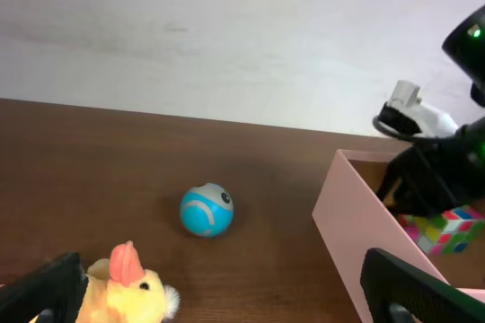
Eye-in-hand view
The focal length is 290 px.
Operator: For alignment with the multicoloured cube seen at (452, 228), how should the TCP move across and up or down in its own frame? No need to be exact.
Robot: To center the multicoloured cube seen at (452, 228) on the tool axis, the gripper moves 26cm to the right and 15cm down.
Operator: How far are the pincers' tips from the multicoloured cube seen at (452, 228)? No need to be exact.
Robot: The gap between the jaw tips and the multicoloured cube seen at (452, 228) is about 36cm.
